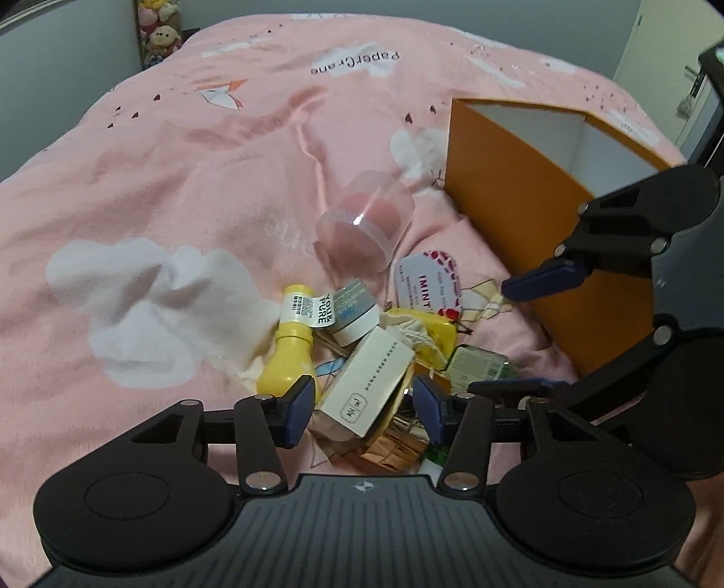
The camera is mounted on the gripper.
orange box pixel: (x=511, y=199)
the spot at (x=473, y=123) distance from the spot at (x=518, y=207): 96 mm.
